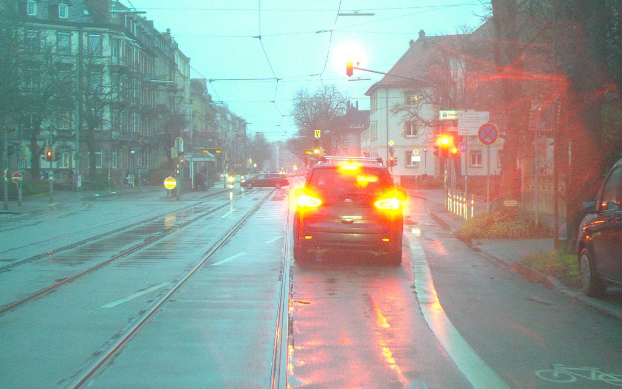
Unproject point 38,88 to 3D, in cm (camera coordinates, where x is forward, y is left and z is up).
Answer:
(7009, 1665, 642)

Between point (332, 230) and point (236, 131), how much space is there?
141 ft

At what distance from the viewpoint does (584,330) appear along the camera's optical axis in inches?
484

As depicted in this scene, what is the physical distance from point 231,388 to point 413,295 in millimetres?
6723

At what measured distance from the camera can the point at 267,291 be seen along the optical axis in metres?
15.1

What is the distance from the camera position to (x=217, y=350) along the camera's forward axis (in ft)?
32.8

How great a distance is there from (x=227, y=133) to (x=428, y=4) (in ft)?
54.2

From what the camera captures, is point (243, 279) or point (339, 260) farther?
point (339, 260)

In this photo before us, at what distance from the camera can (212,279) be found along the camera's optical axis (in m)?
16.5

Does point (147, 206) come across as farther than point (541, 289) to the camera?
Yes

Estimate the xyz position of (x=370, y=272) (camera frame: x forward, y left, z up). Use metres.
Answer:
(18.31, -0.94, -1.23)

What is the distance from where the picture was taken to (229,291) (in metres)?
14.7

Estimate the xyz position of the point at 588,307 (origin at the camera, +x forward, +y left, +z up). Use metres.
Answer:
(14.66, -3.53, -1.42)

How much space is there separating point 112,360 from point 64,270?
8827mm

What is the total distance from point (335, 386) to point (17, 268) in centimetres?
1141

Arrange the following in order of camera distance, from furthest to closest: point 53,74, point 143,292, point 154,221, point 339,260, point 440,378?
1. point 53,74
2. point 154,221
3. point 339,260
4. point 143,292
5. point 440,378

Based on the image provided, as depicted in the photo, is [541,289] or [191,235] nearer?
[541,289]

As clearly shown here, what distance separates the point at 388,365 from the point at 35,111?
64951 mm

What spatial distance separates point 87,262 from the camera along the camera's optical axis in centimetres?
1977

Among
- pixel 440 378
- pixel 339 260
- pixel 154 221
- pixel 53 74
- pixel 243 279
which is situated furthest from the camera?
pixel 53 74

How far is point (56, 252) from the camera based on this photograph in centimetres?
2219

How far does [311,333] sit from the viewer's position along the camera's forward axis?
11141 millimetres

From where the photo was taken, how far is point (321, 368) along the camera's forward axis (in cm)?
911
